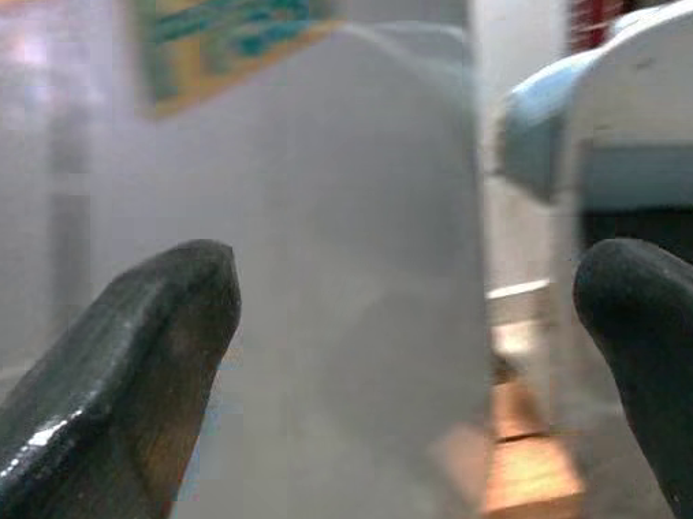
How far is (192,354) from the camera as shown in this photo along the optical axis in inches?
3.21

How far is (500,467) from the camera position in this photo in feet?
2.579

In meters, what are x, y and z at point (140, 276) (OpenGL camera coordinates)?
(-0.029, -0.002, -0.079)

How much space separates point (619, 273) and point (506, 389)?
2.731ft

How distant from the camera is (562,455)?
778mm

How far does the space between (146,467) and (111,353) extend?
0.63 inches

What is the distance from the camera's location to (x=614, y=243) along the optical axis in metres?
0.093

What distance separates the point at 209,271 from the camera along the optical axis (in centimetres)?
8.8

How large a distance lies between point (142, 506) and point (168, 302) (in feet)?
0.083

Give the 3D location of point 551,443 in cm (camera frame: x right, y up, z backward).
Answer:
(29.6, -26.6, -79.2)

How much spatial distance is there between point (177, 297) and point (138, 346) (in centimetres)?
1.0

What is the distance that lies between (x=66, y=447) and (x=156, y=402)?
14 mm

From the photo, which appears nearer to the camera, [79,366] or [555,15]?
[79,366]

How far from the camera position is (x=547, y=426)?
0.815 m

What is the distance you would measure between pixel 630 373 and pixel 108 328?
7.7cm

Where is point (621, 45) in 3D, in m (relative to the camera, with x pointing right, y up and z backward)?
(0.256, 0.200, -0.495)

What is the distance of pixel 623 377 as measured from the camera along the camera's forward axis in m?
0.089

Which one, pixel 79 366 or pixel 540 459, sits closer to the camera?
pixel 79 366

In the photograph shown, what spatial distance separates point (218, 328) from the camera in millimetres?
95

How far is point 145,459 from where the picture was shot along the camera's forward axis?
70mm
